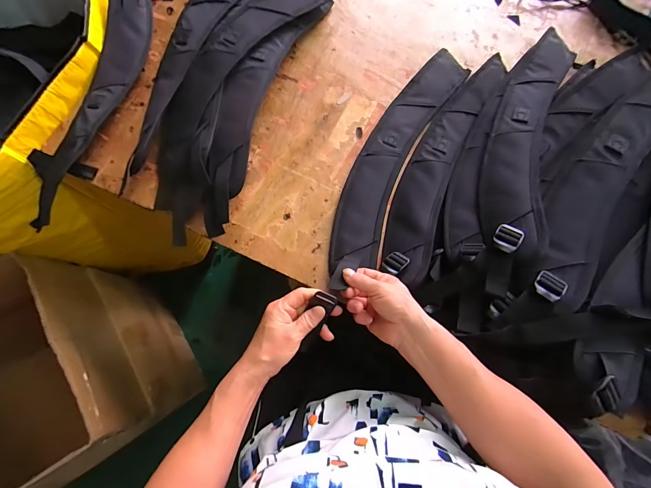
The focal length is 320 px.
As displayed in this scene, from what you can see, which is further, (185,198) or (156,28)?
(156,28)

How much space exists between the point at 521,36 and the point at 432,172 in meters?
0.335

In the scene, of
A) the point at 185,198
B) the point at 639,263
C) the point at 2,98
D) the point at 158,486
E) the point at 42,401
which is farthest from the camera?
the point at 42,401

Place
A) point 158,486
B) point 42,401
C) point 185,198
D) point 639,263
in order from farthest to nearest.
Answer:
1. point 42,401
2. point 185,198
3. point 639,263
4. point 158,486

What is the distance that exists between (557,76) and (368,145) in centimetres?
31.6

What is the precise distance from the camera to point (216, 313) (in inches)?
44.37

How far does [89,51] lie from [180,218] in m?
0.336

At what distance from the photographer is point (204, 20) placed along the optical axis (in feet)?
1.748

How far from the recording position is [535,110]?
48.2 cm

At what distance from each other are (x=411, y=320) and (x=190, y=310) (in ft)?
3.140

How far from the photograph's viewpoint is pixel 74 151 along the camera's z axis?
1.587 ft

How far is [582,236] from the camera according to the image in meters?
0.386

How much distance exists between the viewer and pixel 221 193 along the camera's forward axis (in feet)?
1.425

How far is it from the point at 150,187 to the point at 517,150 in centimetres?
55.7

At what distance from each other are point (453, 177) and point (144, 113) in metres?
0.513

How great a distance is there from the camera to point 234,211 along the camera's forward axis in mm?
493

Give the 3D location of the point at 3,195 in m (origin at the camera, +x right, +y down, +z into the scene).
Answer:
(-0.505, -0.076, 0.503)

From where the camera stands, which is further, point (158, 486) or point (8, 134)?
point (8, 134)

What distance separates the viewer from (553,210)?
0.414m

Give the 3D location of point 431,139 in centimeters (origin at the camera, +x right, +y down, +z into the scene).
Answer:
(17.1, -17.0, 51.9)

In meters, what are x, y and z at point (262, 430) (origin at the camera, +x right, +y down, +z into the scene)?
(-0.085, 0.250, 0.431)

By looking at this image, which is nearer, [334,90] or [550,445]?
[550,445]

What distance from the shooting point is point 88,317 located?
2.229 feet
